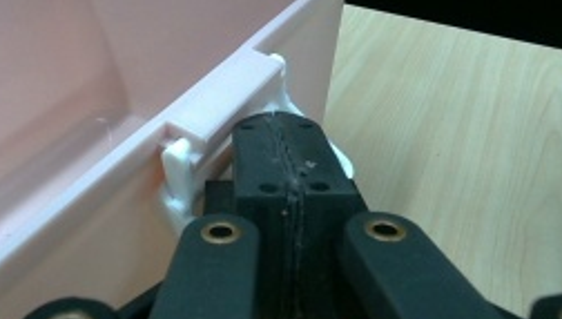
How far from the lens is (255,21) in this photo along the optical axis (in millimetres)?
213

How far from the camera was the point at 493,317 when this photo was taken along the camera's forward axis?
0.056 meters

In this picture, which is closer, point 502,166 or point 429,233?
point 429,233

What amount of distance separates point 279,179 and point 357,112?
24.3 centimetres

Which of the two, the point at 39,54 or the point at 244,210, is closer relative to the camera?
the point at 244,210

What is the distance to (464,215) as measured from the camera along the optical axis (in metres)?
0.256

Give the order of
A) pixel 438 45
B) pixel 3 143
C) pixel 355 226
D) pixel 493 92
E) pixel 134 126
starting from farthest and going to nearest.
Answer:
pixel 438 45, pixel 493 92, pixel 134 126, pixel 3 143, pixel 355 226

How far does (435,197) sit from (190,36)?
15.2 cm

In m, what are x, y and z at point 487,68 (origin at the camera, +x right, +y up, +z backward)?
(0.150, 0.068, -0.366)

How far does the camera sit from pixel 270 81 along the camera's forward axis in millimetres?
94

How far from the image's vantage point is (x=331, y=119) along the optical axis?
30.6cm

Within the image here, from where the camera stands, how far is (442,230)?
24.6 cm

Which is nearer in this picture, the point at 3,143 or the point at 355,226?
the point at 355,226

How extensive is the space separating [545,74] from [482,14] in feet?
1.638

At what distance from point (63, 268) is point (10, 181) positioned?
0.203 m

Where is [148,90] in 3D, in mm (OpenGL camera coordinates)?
(-79, 41, -280)

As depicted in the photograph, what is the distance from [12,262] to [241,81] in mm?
48

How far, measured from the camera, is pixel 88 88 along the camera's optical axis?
27.3 cm

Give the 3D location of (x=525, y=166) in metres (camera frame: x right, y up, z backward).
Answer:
(0.136, -0.003, -0.286)

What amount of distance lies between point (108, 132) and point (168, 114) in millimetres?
214

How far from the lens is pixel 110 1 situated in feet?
0.800

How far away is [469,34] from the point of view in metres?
0.403

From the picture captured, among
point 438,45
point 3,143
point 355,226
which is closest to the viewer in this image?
point 355,226
